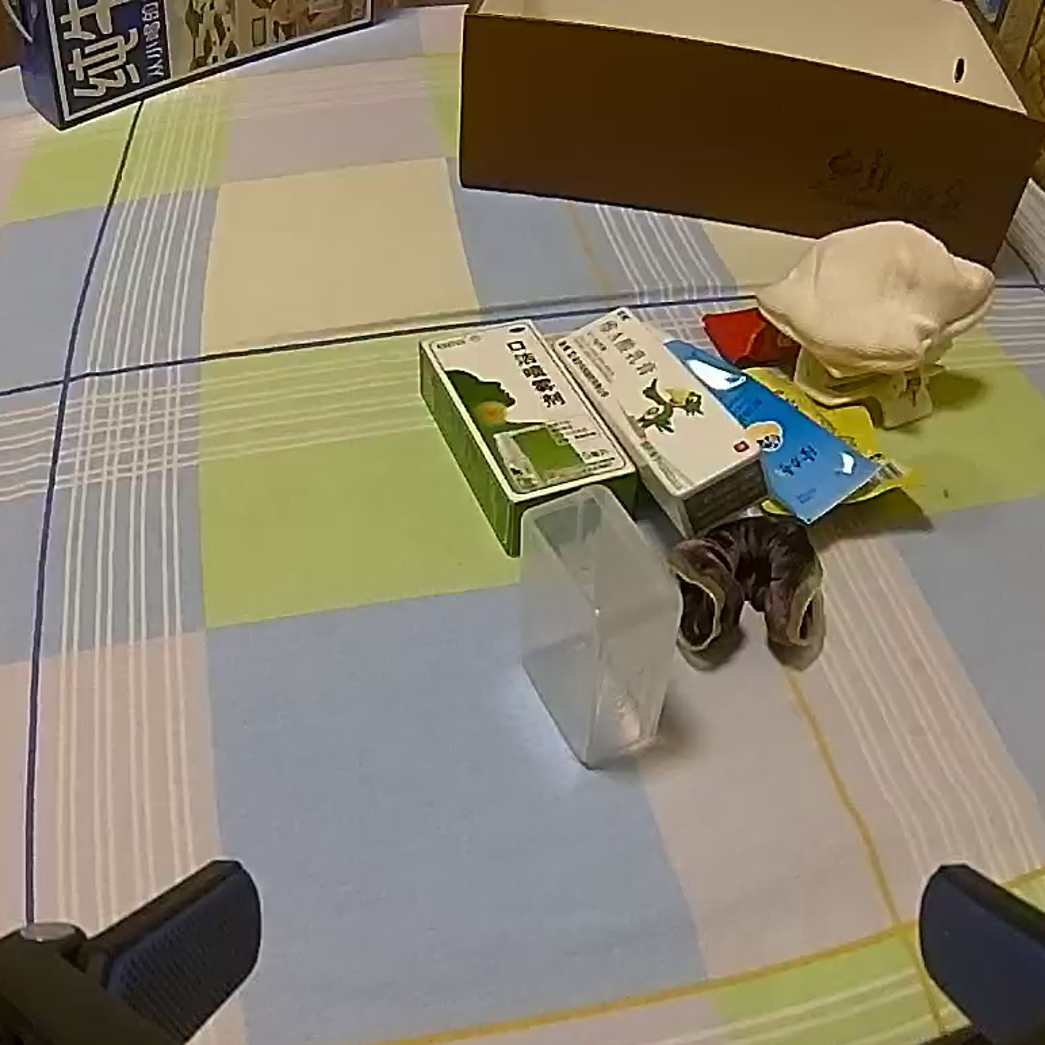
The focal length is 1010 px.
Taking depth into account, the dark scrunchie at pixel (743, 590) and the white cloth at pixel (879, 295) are 7.3 inches apart.
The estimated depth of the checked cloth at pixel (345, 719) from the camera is 14.2 inches.
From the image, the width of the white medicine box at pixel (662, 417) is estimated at 1.6 inches.
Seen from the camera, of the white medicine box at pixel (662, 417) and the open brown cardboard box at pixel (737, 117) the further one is the open brown cardboard box.
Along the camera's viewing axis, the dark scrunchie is 14.9 inches out.
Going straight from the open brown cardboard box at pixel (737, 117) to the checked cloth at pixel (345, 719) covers 15.9 inches.
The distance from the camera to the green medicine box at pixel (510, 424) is 16.5 inches.
